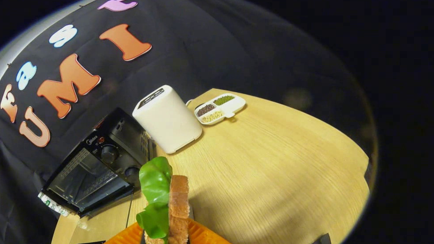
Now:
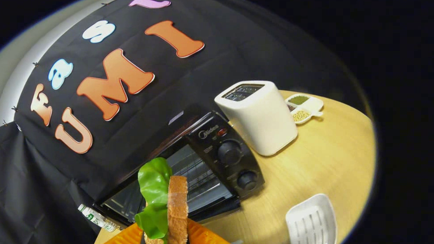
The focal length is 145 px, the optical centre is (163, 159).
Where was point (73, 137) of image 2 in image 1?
[34, 133]
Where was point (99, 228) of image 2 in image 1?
[57, 213]
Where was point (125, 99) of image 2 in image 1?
[75, 100]
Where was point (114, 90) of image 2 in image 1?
[66, 92]
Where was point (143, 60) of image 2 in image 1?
[93, 64]
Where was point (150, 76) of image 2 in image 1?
[97, 79]
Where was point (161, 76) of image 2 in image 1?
[107, 78]
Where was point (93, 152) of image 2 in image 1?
[51, 145]
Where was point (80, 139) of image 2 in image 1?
[39, 134]
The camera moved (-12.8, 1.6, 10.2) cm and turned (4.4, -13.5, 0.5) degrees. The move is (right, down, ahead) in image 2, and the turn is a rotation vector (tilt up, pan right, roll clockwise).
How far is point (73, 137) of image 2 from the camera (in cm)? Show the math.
Match in image 1: (34, 133)
Lens distortion: too large to triangulate
Depth by eye ≈ 76.3 cm
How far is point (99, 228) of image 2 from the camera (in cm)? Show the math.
Match in image 1: (57, 213)
Lens distortion: too large to triangulate
Depth by eye ≈ 89.4 cm
